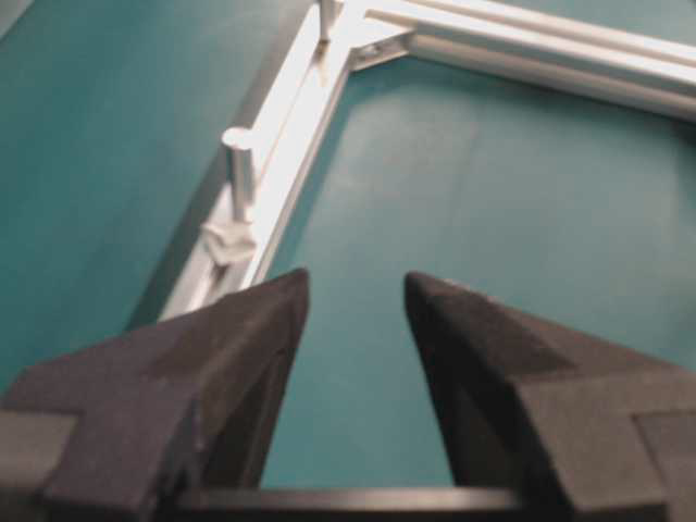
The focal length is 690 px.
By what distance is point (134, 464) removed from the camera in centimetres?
6.6

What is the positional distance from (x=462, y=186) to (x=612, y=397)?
12.44 inches

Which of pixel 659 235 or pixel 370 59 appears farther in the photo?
pixel 370 59

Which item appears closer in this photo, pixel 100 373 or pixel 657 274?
pixel 100 373

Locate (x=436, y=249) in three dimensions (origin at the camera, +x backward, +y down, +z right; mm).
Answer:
(-361, -4, 52)

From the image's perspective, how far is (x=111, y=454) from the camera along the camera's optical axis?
67 millimetres

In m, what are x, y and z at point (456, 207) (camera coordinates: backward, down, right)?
(-0.376, -0.027, 0.065)

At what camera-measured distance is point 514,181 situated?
1.268 ft

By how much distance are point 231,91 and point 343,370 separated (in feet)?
0.62

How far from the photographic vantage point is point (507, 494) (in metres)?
0.07

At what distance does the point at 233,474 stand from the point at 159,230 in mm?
260

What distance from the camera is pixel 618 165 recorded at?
0.40 meters

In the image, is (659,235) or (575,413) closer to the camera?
(575,413)

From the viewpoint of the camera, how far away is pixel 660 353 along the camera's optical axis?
1.096ft

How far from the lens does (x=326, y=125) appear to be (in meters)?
0.40

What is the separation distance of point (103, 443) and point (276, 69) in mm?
381

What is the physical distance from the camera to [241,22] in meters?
0.45

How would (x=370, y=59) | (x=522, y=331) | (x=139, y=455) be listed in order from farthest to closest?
(x=370, y=59) > (x=522, y=331) > (x=139, y=455)

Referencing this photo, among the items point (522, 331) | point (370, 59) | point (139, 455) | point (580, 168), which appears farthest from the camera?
point (370, 59)

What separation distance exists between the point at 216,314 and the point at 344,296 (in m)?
0.24

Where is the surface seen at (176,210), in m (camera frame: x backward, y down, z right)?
(-0.367, -0.024, -0.085)

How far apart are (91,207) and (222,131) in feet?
0.28

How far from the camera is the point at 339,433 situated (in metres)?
0.31
